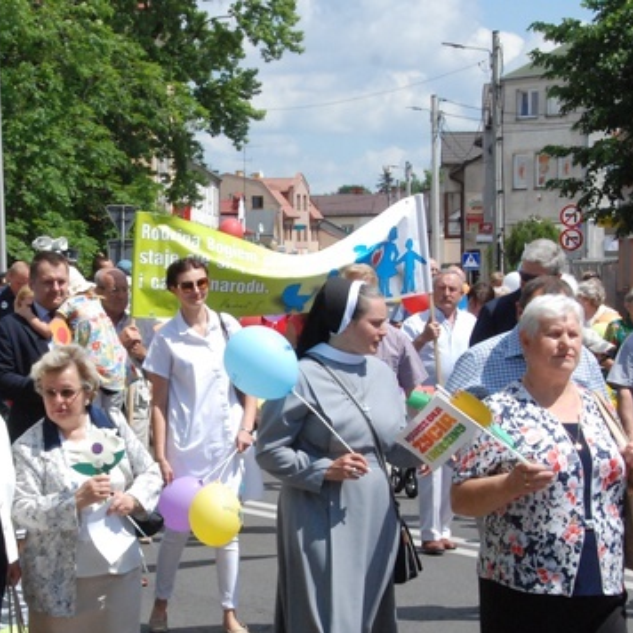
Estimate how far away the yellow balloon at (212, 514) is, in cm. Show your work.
Edges: (215, 481), (216, 548)
Real size ≈ 29.0 cm
Size in pixels = √((216 - 215)² + (548 - 481)²) = 67 px
Focal length ≈ 1680 px
Distance from the camera = focal length × real size / size in pixels = 1680 × 29.0 / 67 = 727.2 cm
